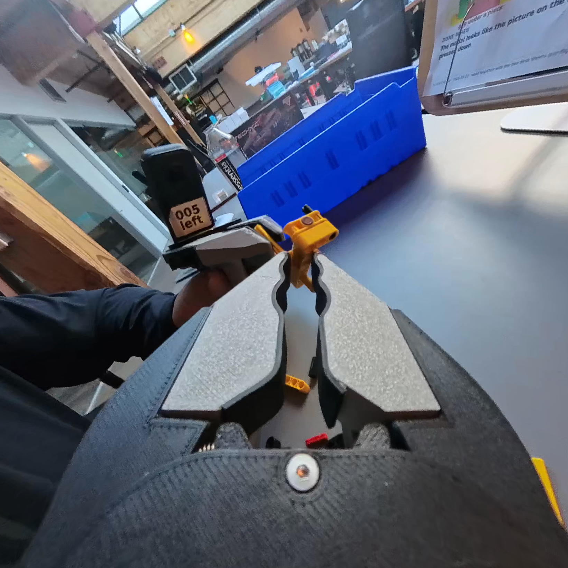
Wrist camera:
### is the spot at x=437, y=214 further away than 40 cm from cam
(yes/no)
no

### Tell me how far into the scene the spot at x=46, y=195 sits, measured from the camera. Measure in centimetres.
Estimated at 376.4 cm.

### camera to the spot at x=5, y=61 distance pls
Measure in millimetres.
I'd estimate 3962 mm.

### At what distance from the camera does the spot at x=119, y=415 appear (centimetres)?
Roughly 6.6 cm.

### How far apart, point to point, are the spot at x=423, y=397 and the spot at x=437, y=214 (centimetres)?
I'd say 26.6 cm.

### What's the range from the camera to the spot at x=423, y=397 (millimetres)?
Roughly 65 mm.

